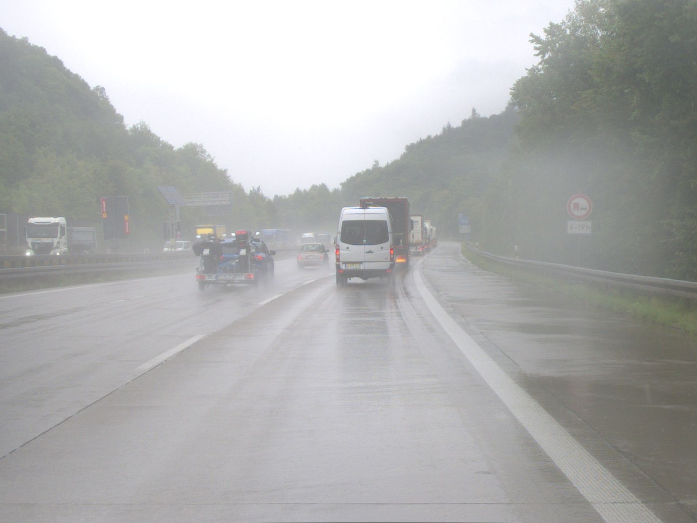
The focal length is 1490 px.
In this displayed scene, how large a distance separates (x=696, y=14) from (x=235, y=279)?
15.6 meters

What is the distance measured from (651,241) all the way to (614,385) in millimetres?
8915

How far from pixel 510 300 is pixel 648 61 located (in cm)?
807

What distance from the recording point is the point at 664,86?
44165 mm

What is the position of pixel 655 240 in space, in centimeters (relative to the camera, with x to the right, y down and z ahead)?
(906, -62, 4387)

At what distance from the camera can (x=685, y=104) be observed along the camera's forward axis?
143ft

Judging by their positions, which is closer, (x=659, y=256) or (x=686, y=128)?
(x=686, y=128)

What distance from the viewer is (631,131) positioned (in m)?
53.3

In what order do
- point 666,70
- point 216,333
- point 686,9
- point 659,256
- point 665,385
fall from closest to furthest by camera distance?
point 216,333 < point 686,9 < point 666,70 < point 665,385 < point 659,256

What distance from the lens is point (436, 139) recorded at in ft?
146

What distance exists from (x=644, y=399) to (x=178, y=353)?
2687 centimetres

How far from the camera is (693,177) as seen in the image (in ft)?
143

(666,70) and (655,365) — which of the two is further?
(655,365)

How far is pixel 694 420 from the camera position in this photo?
43674 mm

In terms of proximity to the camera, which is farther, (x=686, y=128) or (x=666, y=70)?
(x=686, y=128)

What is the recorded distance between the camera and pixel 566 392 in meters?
44.1

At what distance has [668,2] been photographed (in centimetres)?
3983

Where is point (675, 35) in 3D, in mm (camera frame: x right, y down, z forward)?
(8576, -5884, 38998)

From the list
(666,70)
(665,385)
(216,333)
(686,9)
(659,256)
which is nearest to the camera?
(216,333)

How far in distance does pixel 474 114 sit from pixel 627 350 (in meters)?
8.29

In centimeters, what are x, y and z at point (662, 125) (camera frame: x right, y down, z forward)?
(1023, -440, 4849)

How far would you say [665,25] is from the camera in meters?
39.6

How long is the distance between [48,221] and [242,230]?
235 inches
